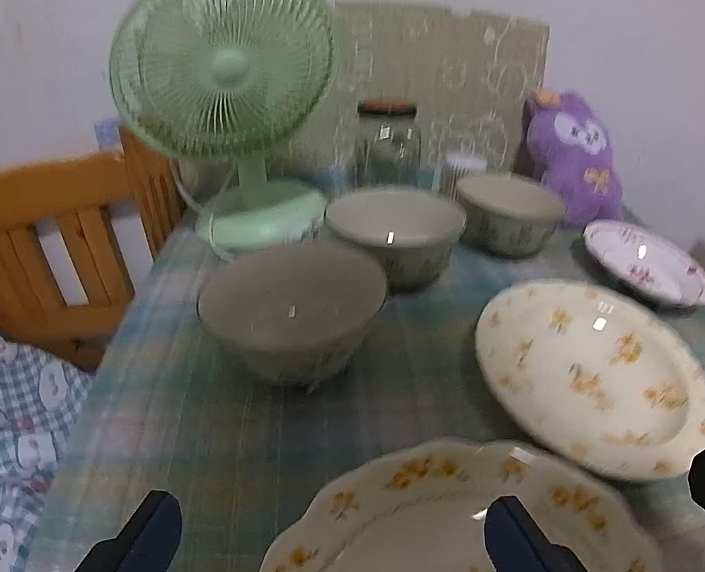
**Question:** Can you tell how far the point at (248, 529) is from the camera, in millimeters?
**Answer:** ~215 mm

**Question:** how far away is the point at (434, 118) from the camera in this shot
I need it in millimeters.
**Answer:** ~623 mm

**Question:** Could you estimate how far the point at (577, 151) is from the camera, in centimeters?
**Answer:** ~53.2 cm

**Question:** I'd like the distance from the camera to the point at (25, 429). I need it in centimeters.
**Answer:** ~53.5 cm

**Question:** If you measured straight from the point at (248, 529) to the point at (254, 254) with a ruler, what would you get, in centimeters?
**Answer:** ~19.6 cm

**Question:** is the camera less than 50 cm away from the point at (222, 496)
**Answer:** Yes

